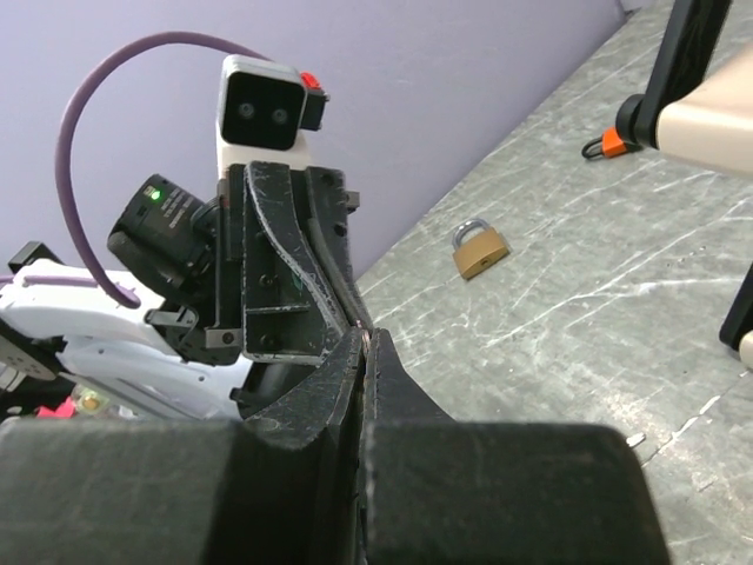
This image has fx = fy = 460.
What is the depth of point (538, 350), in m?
0.464
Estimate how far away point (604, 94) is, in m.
0.665
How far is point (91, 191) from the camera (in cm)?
63.9
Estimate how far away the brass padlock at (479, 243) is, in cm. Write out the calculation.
Physical size ≈ 6.5 cm
Edges: (454, 260), (496, 232)
Apparent size = sqrt((496 - 454)^2 + (260 - 232)^2) = 50 px
Depth = focal length * physical size / apparent size = 460 * 6.5 / 50 = 59.8 cm
